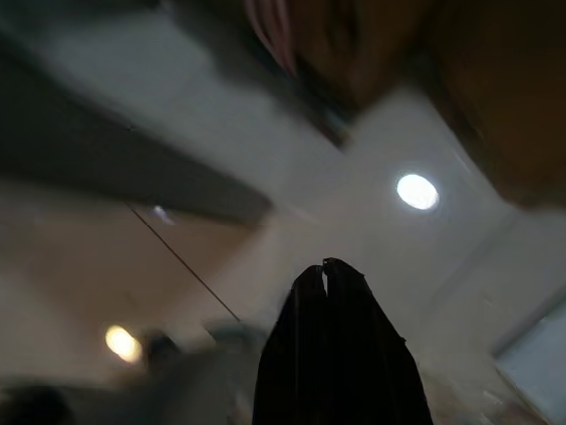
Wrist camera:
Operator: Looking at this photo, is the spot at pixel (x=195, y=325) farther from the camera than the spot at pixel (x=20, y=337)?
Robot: no
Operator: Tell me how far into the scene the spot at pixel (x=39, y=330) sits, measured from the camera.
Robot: about 32.3 inches
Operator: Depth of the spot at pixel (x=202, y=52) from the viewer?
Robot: about 32.0 inches
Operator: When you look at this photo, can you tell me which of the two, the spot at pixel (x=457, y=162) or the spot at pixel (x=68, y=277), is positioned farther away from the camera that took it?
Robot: the spot at pixel (x=68, y=277)
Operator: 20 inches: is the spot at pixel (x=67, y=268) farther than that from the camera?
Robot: yes
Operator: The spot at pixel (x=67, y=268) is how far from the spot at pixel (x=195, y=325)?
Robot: about 11.9 inches
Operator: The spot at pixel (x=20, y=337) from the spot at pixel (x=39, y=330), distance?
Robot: about 1.9 inches
